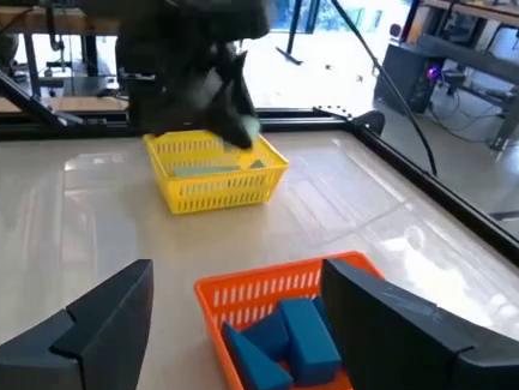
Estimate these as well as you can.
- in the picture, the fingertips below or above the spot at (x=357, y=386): above
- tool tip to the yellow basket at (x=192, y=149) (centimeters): 42
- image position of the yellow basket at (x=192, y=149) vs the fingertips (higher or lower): higher
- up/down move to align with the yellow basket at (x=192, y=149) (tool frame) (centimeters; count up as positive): -5
